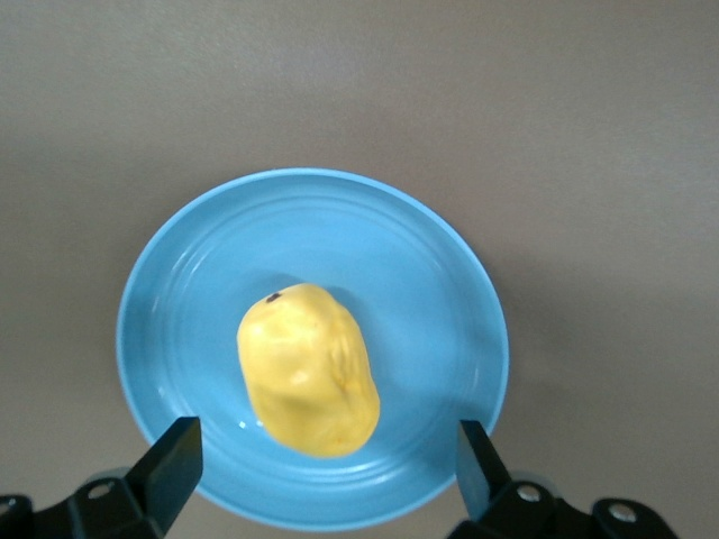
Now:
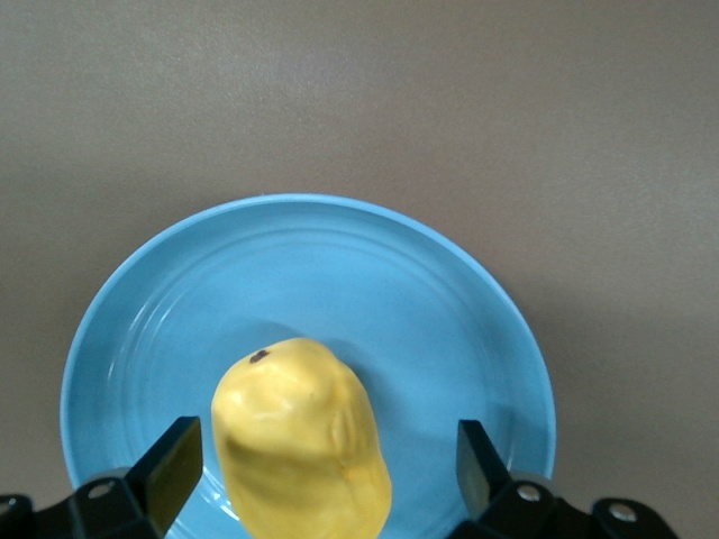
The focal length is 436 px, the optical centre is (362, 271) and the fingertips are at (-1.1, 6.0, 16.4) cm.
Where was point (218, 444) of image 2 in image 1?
[243, 363]
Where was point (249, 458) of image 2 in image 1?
[268, 374]
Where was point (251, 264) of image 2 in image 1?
[265, 225]
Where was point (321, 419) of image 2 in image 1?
[323, 344]
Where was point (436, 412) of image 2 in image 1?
[416, 348]
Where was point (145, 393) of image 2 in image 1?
[180, 332]
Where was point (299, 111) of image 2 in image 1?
[301, 98]
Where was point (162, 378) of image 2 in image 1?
[194, 320]
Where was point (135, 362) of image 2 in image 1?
[172, 305]
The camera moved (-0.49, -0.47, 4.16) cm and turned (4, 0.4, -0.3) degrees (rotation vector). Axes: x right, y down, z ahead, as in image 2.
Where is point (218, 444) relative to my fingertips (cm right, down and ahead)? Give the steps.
In image 1: (243, 363)
Lens distortion: small
Without the rotation = (243, 363) rotated by (-4, -0.4, 0.3) degrees = (237, 395)
Disparity in y = 395 - 444 = -49 px
Pixels from centre = 395 - 271 = 124 px
Depth = (focal length · move down - pixels from centre · move ahead) / disparity = (436 · (-0.47) - 124 · 4.16) / (-49) = (-204.92 - 515.84) / (-49) = -720.76 / (-49) = 14.7 cm
Right of the camera = (x - centre x) · depth / focal length = (218 - 362) · 14.7 / 436 = -4.9 cm
Down from the camera = (y - centre y) · depth / focal length = (444 - 271) · 14.7 / 436 = 5.8 cm
Offset = (right, down, depth) - fingertips = (-4.9, 5.8, 14.7) - (-1.1, 6.0, 16.4) = (-3.8, -0.2, -1.7) cm
Is that point where the fingertips would close? maybe
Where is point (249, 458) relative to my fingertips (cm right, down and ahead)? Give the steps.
In image 1: (268, 374)
Lens distortion: small
Without the rotation = (268, 374) rotated by (-4, -0.4, 0.3) degrees = (262, 406)
Disparity in y = 406 - 458 = -52 px
Pixels from centre = 406 - 271 = 135 px
Depth = (focal length · move down - pixels from centre · move ahead) / disparity = (436 · (-0.47) - 135 · 4.16) / (-52) = (-204.92 - 561.6) / (-52) = -766.52 / (-52) = 14.7 cm
Right of the camera = (x - centre x) · depth / focal length = (249 - 362) · 14.7 / 436 = -3.8 cm
Down from the camera = (y - centre y) · depth / focal length = (458 - 271) · 14.7 / 436 = 6.3 cm
Offset = (right, down, depth) - fingertips = (-3.8, 6.3, 14.7) - (-1.1, 6.0, 16.4) = (-2.7, 0.3, -1.7) cm
Is that point where the fingertips would close? maybe
